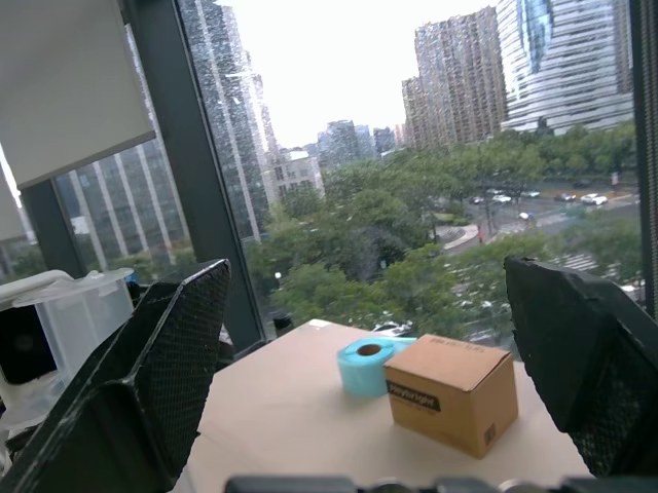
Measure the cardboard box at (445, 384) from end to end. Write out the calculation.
Real size ≈ 15.3 cm
Endpoints: (388, 360), (517, 415)
Size in pixels = sqrt((517 - 388)^2 + (415 - 360)^2) = 140 px
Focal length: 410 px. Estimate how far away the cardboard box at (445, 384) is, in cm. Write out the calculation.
Distance from the camera = focal length * real size / size in pixels = 410 * 15.3 / 140 = 44.8 cm
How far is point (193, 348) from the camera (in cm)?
7.7
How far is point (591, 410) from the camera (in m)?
0.069
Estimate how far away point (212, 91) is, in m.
1.096
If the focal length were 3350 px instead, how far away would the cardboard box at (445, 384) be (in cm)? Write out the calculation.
Distance from the camera = focal length * real size / size in pixels = 3350 * 15.3 / 140 = 366.1 cm
